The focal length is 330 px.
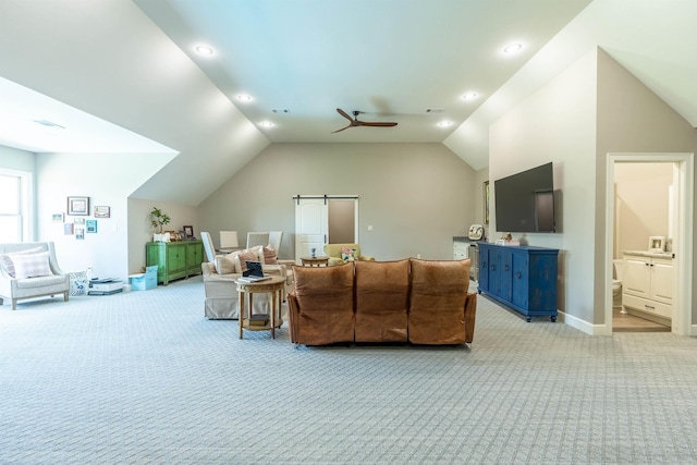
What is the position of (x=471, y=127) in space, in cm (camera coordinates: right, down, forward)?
(270, -231, 733)

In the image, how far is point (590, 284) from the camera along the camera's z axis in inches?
154

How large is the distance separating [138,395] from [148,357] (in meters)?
0.84

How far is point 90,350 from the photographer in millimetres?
3477

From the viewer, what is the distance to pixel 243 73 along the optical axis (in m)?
4.90

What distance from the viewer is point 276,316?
4066mm

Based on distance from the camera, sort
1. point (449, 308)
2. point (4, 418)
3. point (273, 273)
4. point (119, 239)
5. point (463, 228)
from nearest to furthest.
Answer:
point (4, 418), point (449, 308), point (273, 273), point (119, 239), point (463, 228)

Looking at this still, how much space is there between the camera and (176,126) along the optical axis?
5.66m

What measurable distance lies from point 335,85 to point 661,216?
539 cm

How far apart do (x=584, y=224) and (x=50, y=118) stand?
705 cm

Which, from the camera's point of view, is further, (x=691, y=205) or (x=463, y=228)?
(x=463, y=228)

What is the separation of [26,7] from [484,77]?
5300mm

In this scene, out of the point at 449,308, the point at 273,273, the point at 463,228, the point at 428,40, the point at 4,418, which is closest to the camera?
the point at 4,418

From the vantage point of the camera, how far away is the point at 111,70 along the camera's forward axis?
3.85 m

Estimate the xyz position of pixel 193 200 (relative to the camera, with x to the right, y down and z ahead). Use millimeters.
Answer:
(-4147, -844, 8875)

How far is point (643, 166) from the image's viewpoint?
17.1ft

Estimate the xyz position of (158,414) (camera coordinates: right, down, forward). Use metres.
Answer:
(-1.31, 1.25, 2.28)

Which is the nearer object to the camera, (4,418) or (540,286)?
(4,418)

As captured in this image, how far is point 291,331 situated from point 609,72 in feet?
15.2

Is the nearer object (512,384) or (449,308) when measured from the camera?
(512,384)

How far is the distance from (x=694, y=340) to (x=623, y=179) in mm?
2751

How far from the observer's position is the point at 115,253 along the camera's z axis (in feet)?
21.7

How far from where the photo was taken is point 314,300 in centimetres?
340
